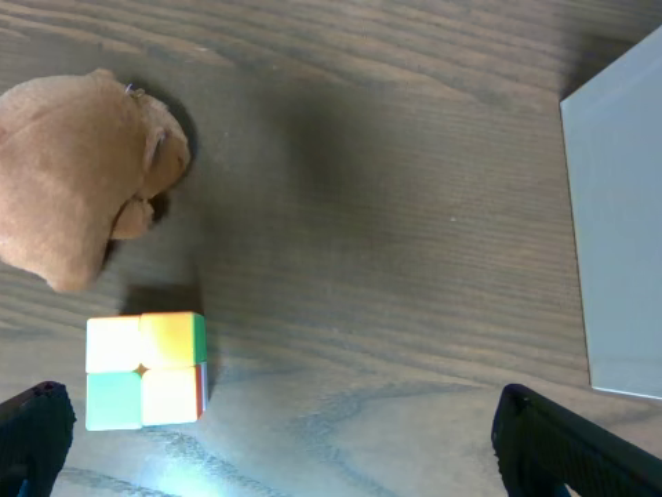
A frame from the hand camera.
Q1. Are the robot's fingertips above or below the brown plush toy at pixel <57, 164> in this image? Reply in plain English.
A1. The robot's fingertips appear below the brown plush toy at pixel <57, 164> in the image.

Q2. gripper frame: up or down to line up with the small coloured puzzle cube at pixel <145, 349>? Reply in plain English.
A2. In the gripper frame, the vertical direction toward the small coloured puzzle cube at pixel <145, 349> is down.

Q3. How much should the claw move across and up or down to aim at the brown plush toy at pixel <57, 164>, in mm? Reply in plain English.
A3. It needs 91 millimeters to the left and 22 millimeters up.

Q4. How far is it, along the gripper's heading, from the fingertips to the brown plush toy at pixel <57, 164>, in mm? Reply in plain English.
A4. 112 millimeters or so.

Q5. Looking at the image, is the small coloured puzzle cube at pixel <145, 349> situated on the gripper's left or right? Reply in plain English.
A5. Hmm, left.

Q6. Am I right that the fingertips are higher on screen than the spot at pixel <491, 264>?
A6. No.

